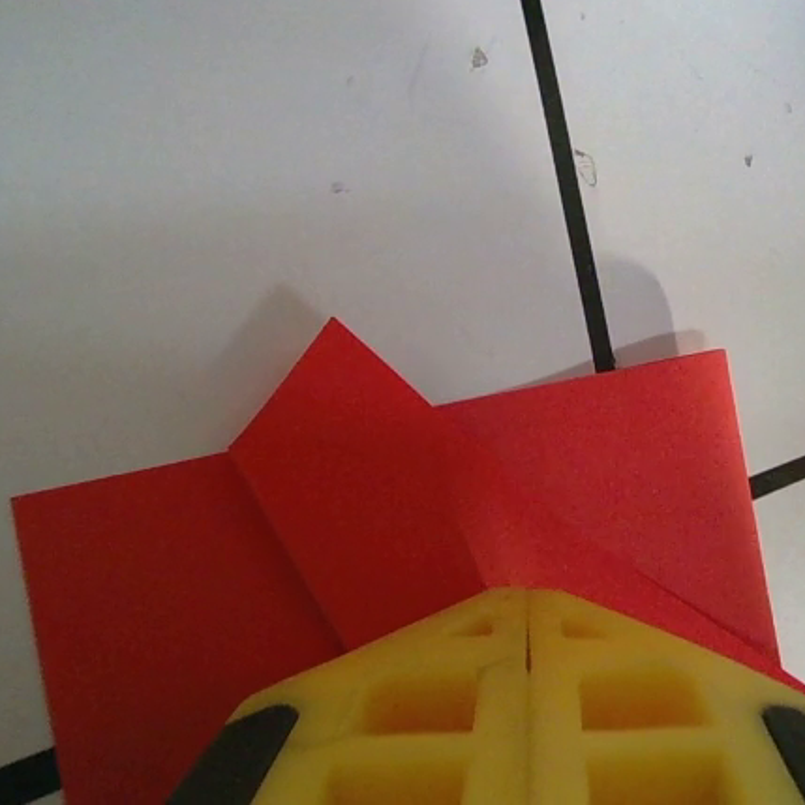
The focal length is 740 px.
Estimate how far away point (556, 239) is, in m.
0.109
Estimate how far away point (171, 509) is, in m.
0.076
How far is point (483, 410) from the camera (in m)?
0.097
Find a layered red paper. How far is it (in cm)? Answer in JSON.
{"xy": [363, 509], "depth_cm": 8.4}
